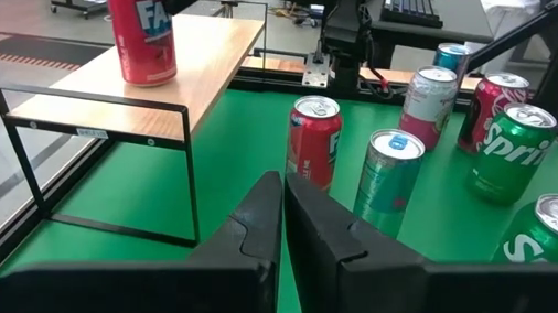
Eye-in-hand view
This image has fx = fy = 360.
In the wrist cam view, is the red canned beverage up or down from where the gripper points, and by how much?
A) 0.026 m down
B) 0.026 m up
B) 0.026 m up
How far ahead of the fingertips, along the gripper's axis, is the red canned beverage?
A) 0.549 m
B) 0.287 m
B) 0.287 m
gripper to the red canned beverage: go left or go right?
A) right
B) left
B) left
